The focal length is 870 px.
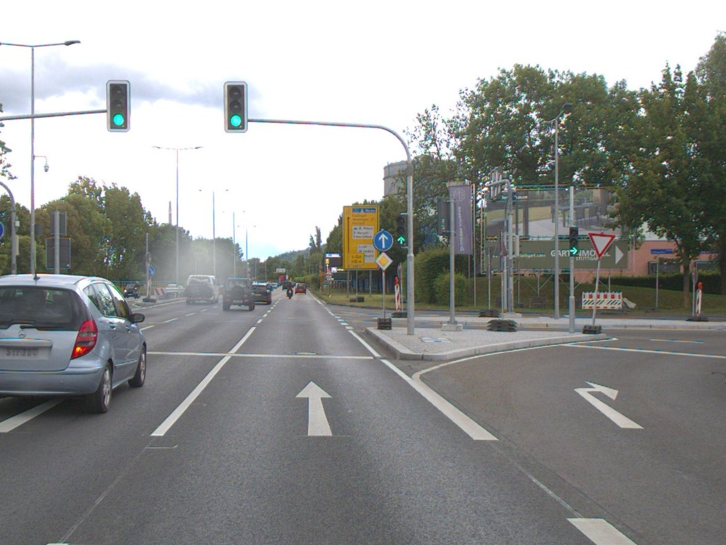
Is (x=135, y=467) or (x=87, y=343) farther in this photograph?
(x=87, y=343)

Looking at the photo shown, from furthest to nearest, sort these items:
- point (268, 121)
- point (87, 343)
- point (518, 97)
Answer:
point (518, 97)
point (268, 121)
point (87, 343)

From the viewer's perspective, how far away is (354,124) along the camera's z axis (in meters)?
24.4

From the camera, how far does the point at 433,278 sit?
55.9 metres

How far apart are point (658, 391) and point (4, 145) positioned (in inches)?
2757

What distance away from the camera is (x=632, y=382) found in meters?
14.8

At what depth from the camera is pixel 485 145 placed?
54.9m

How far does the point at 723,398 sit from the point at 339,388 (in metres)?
5.56

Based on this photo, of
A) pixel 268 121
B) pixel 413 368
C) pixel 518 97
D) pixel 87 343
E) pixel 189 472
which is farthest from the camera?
pixel 518 97

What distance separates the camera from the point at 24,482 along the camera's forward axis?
662 cm

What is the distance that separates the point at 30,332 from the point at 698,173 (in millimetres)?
43607

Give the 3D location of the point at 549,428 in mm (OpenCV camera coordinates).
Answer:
(2054, 1637, 9695)

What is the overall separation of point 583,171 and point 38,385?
45305 millimetres

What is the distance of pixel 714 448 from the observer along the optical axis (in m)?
8.73

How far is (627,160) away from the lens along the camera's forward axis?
5002 centimetres

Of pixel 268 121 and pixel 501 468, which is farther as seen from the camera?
pixel 268 121

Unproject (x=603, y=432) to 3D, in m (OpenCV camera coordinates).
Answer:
(2.58, 1.64, 9.44)

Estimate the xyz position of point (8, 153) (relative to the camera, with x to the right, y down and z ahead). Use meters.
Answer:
(-30.20, -9.64, 72.55)

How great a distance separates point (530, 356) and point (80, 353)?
42.1ft

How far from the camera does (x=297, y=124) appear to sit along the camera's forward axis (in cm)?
2433

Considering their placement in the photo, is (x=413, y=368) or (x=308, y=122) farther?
(x=308, y=122)

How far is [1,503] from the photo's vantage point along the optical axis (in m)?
5.98

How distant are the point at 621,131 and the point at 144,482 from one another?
49275 millimetres
